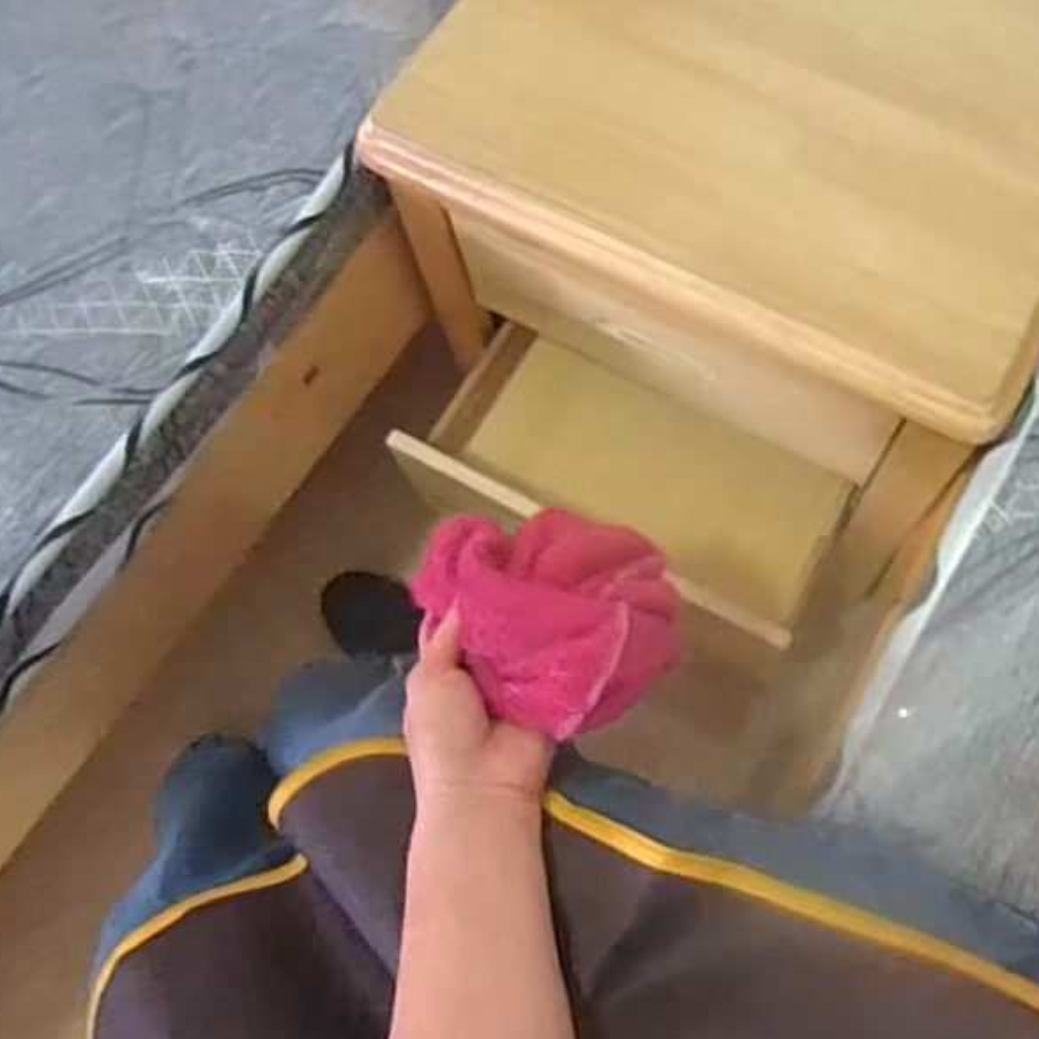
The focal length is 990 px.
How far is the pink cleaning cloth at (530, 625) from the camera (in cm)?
50.3
